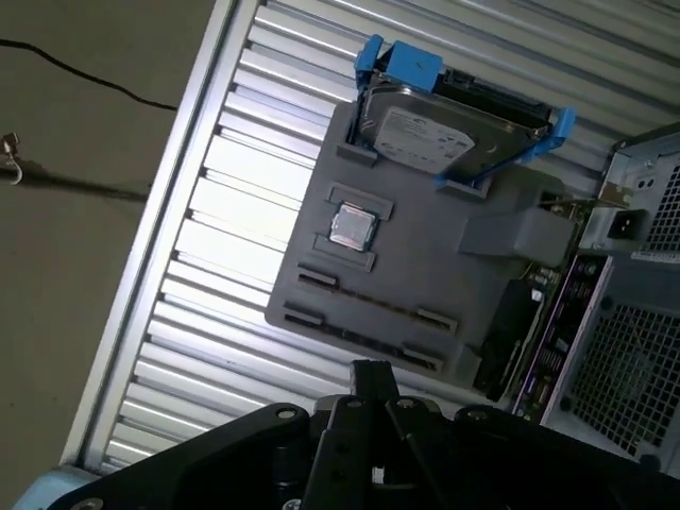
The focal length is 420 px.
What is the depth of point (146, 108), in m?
1.119
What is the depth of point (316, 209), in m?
0.364
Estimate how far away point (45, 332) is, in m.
1.145
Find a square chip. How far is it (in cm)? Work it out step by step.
Pixel: (353, 227)
Edge pixels: (332, 219), (372, 234)
Span in the image = √((372 - 332)² + (234 - 219)²) = 43 px
Actual span ≈ 3.6 cm
Depth = focal length · actual span / span in the image = 420 · 3.6 / 43 = 35.2 cm
